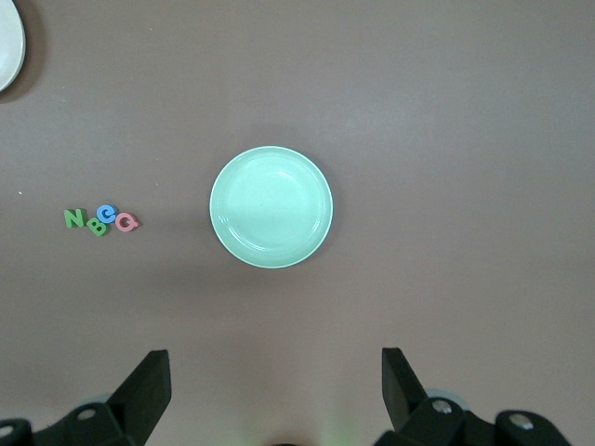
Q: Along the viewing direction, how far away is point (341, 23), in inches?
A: ~21.8 inches
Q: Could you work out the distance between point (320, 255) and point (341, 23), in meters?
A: ~0.372 meters
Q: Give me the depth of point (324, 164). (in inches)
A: ~23.2 inches
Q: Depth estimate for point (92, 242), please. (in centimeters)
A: ~62.4 centimeters
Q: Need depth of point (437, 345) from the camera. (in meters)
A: ~0.638 meters
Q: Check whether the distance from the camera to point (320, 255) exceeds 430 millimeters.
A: yes
